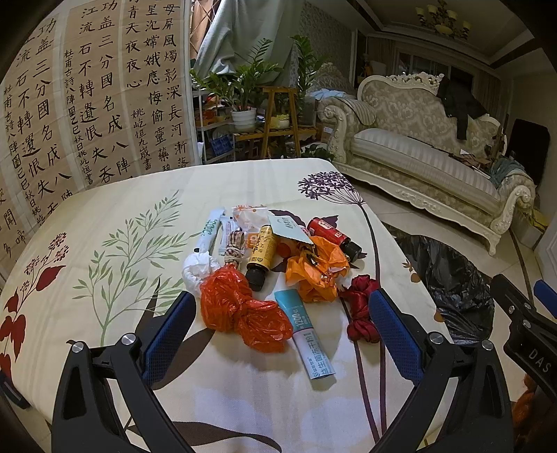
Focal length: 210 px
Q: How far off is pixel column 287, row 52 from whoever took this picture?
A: 1.226 m
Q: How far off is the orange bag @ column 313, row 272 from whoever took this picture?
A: 0.175 m
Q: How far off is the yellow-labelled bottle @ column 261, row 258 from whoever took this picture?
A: 0.212 m
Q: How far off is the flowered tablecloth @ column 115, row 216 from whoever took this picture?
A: 0.306 m
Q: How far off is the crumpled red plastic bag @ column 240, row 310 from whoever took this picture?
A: 0.155 m
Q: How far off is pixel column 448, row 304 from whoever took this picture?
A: 0.290 m
